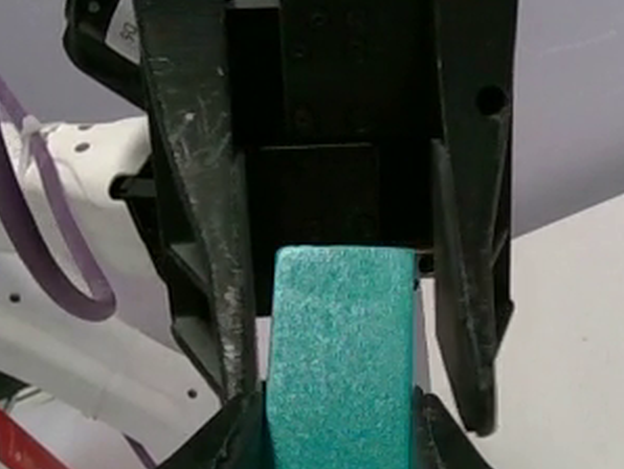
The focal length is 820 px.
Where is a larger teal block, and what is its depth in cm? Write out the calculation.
Position in the image: (344, 302)
Edge pixels: (266, 384), (413, 389)
Size in pixels = √((413 − 266)² + (389 − 384)²) = 147 px
Real size ≈ 2.5 cm
Depth = focal length × real size / size in pixels = 820 × 2.5 / 147 = 13.9 cm
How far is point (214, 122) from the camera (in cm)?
19.3
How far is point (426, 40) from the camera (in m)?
0.212
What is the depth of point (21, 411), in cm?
102.6
